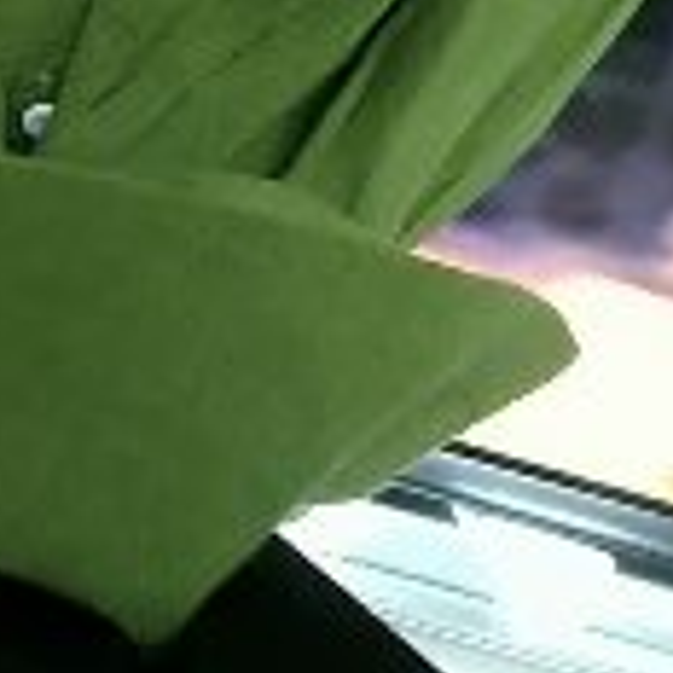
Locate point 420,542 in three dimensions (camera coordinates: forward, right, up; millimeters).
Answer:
(416, 25, -63)

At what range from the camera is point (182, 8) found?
308 millimetres

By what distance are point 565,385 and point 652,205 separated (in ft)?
0.186

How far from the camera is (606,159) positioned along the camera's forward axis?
0.372m

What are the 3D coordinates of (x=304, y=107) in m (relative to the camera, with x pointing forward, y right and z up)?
(0.324, -0.008, 0.055)

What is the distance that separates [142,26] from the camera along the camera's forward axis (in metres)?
0.307

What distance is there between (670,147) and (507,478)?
106 millimetres

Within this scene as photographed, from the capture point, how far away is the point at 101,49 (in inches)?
12.09

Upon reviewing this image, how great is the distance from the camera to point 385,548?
0.418 metres

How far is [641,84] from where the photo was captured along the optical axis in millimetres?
364

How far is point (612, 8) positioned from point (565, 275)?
3.37 inches

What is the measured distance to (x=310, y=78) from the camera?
1.020 ft

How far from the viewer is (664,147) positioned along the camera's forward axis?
37.0cm

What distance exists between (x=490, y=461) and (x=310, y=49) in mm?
150

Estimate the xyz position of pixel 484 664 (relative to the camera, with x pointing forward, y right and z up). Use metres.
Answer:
(0.432, 0.046, -0.104)

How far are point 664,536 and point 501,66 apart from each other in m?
0.167

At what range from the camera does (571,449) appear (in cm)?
40.4

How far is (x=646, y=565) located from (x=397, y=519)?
0.246 feet
